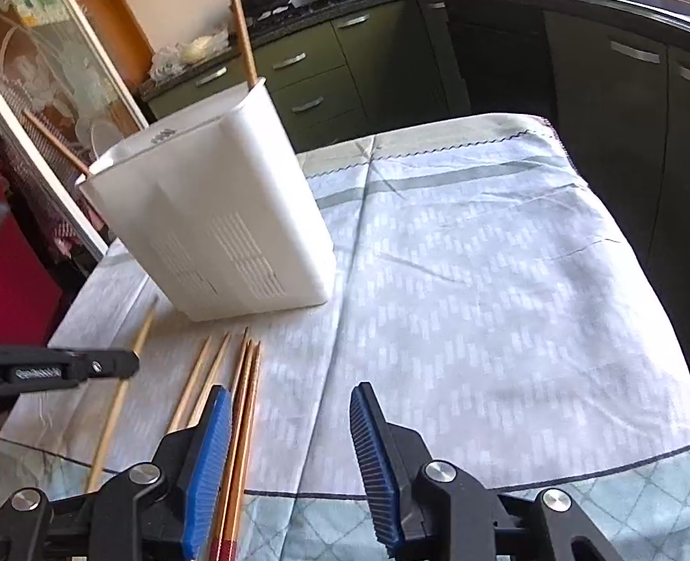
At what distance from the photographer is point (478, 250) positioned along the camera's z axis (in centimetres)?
28.8

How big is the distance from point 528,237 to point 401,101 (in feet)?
5.456

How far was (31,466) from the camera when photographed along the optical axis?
0.825ft

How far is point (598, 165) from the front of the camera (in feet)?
2.757

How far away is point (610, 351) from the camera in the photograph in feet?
0.643

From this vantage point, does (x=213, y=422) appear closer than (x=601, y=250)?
Yes

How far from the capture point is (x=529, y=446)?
0.177 metres

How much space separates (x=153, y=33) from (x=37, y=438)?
86.71 inches

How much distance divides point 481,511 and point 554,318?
7.40 inches

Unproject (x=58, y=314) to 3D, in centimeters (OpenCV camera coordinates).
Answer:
(-99.2, 11.0, 113.9)

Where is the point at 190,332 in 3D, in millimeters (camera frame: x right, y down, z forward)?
(-131, 44, 322)

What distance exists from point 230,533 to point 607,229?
0.325 meters

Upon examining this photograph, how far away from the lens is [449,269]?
0.283 meters

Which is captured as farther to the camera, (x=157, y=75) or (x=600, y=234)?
(x=157, y=75)

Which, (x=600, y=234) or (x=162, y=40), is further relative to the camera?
(x=162, y=40)

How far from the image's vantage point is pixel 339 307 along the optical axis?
0.955ft

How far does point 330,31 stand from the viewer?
1468 millimetres

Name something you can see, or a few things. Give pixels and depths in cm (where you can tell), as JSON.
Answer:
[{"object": "loose chopsticks", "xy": [232, 451]}, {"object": "holder", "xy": [218, 217], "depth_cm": 24.1}]
